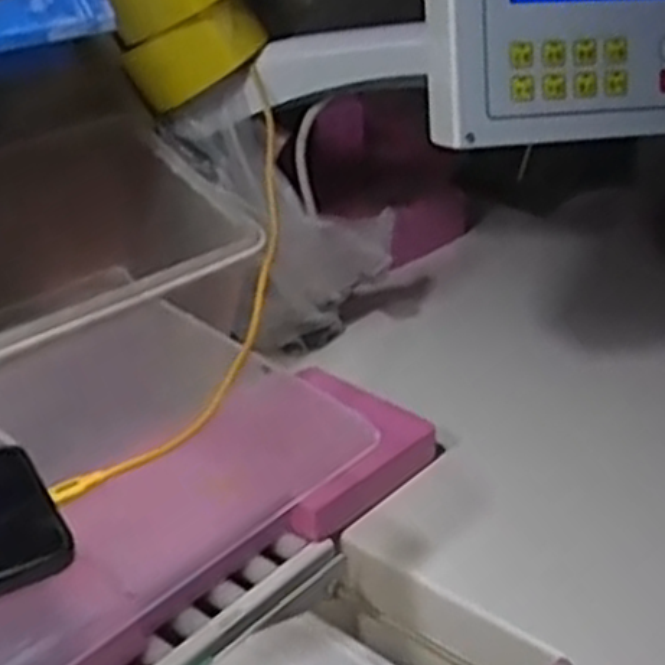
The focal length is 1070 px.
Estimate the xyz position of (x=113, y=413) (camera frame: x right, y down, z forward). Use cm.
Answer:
(-10.7, 3.9, 54.2)

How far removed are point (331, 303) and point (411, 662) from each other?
27.5cm

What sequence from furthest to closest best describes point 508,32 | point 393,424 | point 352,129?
1. point 352,129
2. point 393,424
3. point 508,32

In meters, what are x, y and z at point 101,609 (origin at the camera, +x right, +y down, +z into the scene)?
(-0.105, 0.126, 0.513)

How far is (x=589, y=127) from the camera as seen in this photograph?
1.788ft

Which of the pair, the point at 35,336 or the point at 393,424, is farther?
the point at 393,424

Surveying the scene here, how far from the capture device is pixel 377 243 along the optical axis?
72.1 centimetres

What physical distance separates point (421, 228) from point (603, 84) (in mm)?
376

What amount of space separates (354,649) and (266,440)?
11.0cm

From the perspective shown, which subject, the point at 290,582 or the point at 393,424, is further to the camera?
the point at 393,424

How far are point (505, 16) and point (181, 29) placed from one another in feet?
0.774

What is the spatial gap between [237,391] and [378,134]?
410mm

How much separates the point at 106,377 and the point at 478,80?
24.1cm

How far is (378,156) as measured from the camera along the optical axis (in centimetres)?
89.6

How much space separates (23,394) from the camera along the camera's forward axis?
540 millimetres

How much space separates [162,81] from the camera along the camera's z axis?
2.237 feet

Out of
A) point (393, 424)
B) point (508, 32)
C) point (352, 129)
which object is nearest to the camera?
point (508, 32)

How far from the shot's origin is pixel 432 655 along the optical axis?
55.0cm

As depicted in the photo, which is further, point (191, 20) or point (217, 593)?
point (191, 20)

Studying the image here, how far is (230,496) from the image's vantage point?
56.1cm

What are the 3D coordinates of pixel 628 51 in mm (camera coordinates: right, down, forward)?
(153, -146, 537)

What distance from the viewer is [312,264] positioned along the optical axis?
2.438ft

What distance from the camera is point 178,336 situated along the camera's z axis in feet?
1.885
